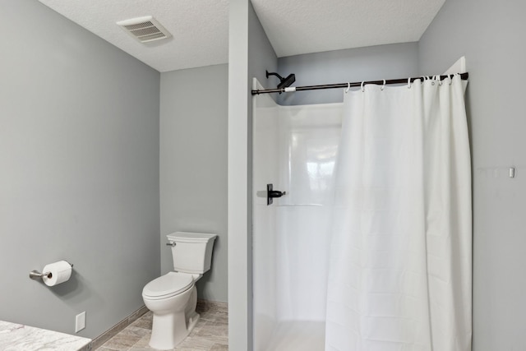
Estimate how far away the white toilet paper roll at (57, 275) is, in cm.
168.1
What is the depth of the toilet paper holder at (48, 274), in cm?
164.7
